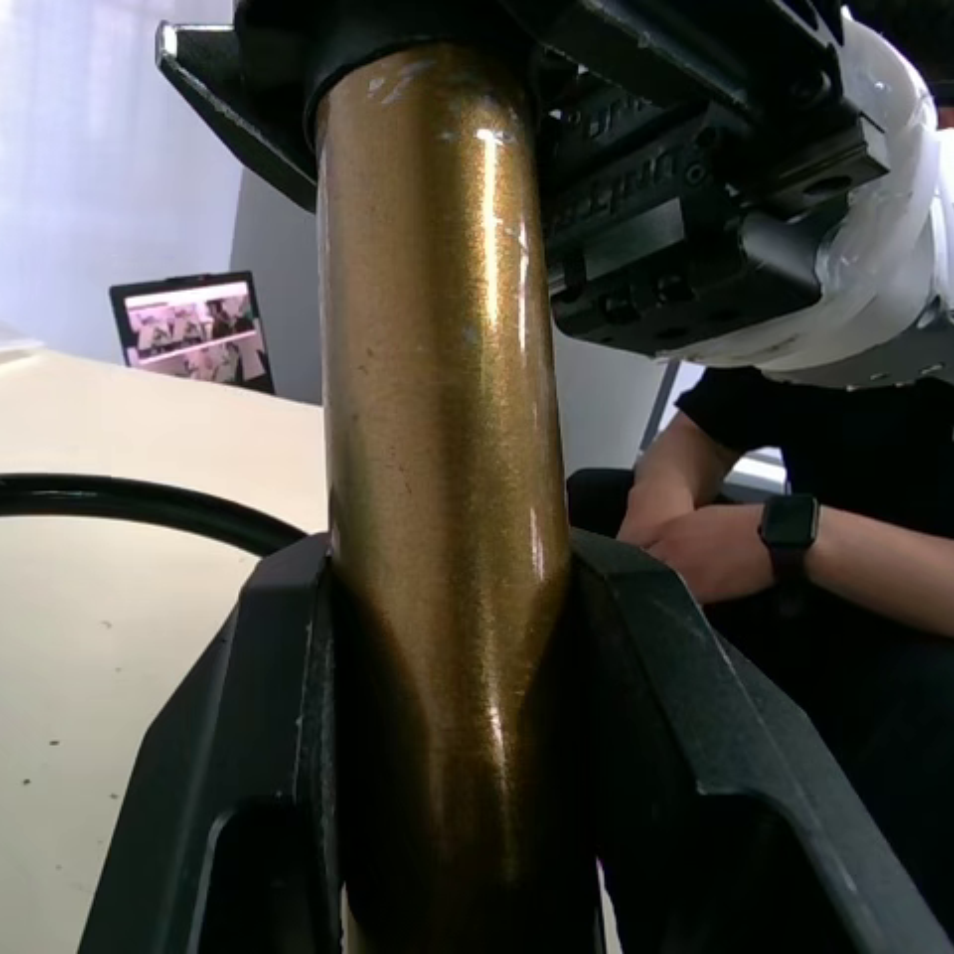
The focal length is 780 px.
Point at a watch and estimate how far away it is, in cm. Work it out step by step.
Pixel: (792, 517)
Edges: (783, 583), (792, 496)
Apparent size = sqrt((792 - 783)**2 + (583 - 496)**2) = 87 px
Actual size ~ 7.1 cm
Distance from the camera = focal length * actual size / apparent size = 780 * 7.1 / 87 = 63.7 cm
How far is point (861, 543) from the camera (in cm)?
58.7
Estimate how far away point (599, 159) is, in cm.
13.3
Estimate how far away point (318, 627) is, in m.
0.071
